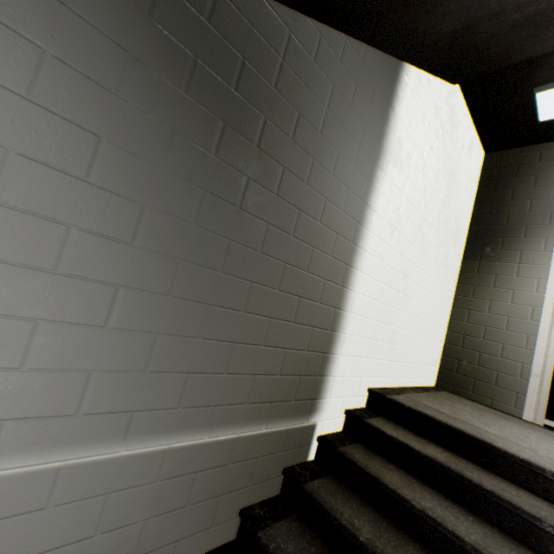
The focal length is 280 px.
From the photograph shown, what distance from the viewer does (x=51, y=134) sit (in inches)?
35.2

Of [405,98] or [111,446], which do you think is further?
[405,98]

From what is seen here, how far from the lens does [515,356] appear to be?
3205 millimetres

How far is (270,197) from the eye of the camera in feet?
4.96

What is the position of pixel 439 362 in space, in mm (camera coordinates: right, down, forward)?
(2181, 1146, 3723)

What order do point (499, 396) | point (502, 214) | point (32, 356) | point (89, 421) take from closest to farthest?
point (32, 356) → point (89, 421) → point (499, 396) → point (502, 214)

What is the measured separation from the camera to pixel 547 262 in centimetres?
321

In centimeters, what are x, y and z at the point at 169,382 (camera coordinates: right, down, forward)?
(-49, 47, 125)

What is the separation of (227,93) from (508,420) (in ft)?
12.1

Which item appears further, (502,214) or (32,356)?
(502,214)

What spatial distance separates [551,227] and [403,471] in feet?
11.0

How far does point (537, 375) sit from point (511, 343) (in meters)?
0.39

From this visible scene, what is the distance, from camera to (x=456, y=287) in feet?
12.5

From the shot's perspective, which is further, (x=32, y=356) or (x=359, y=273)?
(x=359, y=273)

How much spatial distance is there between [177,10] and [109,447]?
1.76 meters

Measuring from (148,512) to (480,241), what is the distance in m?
4.43

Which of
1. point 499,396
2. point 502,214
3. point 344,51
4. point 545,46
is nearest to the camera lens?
point 344,51

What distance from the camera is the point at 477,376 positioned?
11.2 ft

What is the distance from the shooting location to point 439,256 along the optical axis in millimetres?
3281

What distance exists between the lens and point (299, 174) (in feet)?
5.38

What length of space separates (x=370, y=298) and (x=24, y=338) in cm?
217

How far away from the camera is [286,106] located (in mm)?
1513

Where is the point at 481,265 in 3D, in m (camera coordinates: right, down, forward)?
(2.71, -0.15, 3.66)
